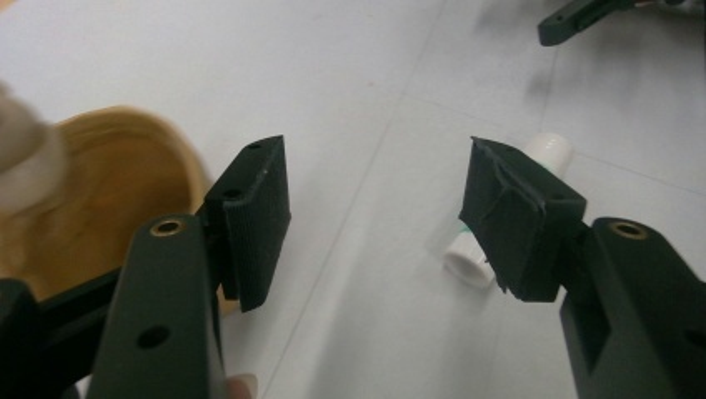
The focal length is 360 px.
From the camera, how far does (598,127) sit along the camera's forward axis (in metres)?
0.24

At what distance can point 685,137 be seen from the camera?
237mm

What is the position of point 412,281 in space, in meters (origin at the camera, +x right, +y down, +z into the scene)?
(0.030, 0.042, 0.184)

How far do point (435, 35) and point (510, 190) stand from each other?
221 millimetres

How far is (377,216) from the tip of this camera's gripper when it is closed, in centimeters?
9.4

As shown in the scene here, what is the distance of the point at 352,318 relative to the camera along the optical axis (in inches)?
6.87

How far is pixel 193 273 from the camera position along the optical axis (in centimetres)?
6.5

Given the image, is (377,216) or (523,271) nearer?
(523,271)

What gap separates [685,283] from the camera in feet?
0.21

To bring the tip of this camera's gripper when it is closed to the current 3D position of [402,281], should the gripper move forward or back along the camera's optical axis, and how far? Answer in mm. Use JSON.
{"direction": "forward", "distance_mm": 76}

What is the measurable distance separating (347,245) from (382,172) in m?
0.05

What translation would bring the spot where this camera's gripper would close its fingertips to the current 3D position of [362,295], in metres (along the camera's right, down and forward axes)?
(0.000, 0.052, 0.072)

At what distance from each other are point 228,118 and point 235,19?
0.10m

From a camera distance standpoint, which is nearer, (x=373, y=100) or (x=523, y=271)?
(x=523, y=271)

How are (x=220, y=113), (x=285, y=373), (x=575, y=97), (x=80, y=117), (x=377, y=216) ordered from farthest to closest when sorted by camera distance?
(x=575, y=97), (x=220, y=113), (x=377, y=216), (x=285, y=373), (x=80, y=117)

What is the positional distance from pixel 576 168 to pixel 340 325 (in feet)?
0.56

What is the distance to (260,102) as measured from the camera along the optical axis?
235 mm

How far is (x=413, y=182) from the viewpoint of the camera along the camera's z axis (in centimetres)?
21.2

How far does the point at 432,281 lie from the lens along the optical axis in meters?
0.18

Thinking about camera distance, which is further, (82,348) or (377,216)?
(377,216)

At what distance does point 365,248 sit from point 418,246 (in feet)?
0.09

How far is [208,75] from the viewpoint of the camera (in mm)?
244

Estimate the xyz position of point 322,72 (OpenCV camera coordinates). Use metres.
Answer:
(-0.021, -0.088, 0.249)

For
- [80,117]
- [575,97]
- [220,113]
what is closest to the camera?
[80,117]

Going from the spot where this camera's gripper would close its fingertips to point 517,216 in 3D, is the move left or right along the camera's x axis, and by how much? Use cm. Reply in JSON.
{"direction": "right", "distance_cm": 3.5}

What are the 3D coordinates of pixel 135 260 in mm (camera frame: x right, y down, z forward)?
(-41, 11, 68)

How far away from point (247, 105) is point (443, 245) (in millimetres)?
150
